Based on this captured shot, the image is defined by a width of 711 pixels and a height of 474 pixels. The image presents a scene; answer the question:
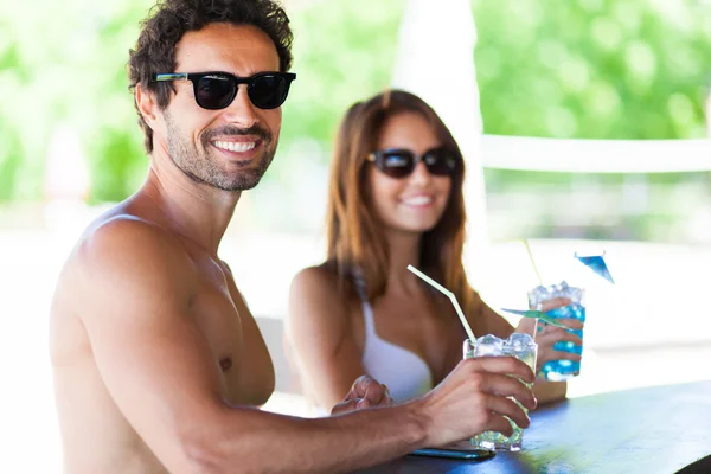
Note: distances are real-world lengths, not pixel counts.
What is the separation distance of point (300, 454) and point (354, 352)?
1271mm

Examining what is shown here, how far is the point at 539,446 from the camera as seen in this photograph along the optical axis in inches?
83.4

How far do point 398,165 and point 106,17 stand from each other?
1480 centimetres

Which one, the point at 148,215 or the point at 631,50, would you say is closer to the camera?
the point at 148,215

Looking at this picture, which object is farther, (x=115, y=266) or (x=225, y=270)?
(x=225, y=270)

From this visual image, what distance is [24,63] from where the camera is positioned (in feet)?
56.2

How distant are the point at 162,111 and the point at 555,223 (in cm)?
1552

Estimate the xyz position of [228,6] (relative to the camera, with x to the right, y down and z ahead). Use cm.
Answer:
(-24, -44, 206)

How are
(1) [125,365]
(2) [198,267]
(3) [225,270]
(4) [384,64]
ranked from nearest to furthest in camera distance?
(1) [125,365], (2) [198,267], (3) [225,270], (4) [384,64]

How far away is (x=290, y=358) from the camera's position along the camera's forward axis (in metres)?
3.23

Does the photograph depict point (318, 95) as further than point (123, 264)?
Yes

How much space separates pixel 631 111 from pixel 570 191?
67.5 inches

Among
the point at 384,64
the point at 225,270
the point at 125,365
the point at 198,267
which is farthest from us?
the point at 384,64

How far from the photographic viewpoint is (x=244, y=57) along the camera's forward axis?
206 centimetres

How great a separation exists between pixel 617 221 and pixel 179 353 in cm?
1645

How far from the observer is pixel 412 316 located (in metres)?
3.03

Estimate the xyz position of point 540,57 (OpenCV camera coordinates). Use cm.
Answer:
(309, -299, 1788)

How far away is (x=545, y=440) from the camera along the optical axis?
7.16ft

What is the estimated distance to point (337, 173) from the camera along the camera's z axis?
10.1 ft

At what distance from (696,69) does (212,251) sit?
1720 centimetres

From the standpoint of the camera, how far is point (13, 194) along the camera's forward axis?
18812 mm

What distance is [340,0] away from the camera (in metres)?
17.2

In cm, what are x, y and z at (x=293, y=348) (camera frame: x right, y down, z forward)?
(-17, 31, 295)
